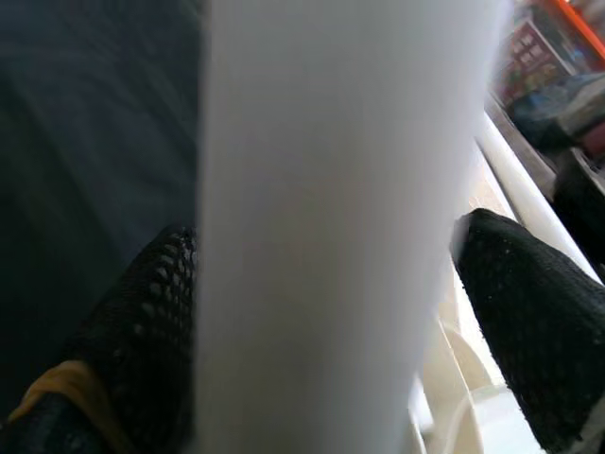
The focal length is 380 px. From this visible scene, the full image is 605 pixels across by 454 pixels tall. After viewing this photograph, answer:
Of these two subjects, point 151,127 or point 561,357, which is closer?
point 561,357

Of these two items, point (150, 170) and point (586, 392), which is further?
point (150, 170)

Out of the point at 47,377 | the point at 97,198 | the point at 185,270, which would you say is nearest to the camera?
the point at 47,377

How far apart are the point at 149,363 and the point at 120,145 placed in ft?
0.531

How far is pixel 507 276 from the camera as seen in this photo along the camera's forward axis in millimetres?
74

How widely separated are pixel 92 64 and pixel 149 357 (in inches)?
8.26

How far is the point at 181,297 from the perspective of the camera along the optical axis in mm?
75

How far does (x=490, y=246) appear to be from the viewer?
0.081 metres

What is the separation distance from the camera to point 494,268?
3.07 inches

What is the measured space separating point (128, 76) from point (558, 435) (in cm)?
25.2

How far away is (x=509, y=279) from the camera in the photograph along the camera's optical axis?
7.3cm

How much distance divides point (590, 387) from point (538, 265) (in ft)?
0.068

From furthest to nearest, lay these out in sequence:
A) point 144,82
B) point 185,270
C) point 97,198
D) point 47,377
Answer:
point 144,82, point 97,198, point 185,270, point 47,377

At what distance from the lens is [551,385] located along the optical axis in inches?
2.41

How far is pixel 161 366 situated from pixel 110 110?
0.181 metres

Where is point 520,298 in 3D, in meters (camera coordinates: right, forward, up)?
(0.039, 0.070, -0.014)

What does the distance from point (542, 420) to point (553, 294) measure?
0.021 meters

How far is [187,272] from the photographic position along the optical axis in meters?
0.080

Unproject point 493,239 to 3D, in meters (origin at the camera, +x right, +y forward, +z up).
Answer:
(0.040, 0.080, -0.004)

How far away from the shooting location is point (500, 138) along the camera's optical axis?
48.8 cm

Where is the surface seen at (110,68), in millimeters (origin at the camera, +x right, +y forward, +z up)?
(-113, 223, 88)

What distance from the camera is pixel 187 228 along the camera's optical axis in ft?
0.287

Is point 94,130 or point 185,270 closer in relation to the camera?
point 185,270
